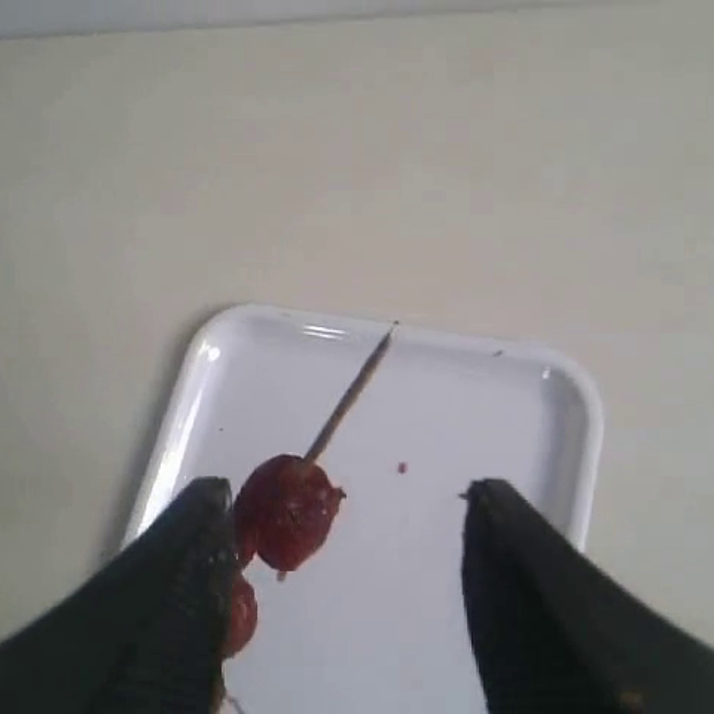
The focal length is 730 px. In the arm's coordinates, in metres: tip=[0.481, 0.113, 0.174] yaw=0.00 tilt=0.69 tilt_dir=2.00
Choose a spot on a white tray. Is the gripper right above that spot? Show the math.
White tray: pixel (362, 631)
Where the gripper would land: (493, 528)
Offset right in the picture ≈ -0.055 m
Offset up in the picture ≈ -0.042 m
Picture right, in the arm's axes = (cos(yaw), sin(yaw)) = (cos(0.00), sin(0.00)) = (1.000, 0.000)
Picture up, in the arm's axes = (-sin(yaw), cos(yaw)) = (0.000, 1.000)
Move = offset right · picture right + offset up · picture up = -0.055 · (1.000, 0.000) + (-0.042) · (0.000, 1.000) = (-0.055, -0.042) m
Target = tip + move = (0.481, 0.113) + (-0.055, -0.042) = (0.426, 0.071) m
Distance to move = √((-0.055)² + (-0.042)²) = 0.069 m
Lined up (within 0.02 m)? 0.069 ≥ 0.02, so no
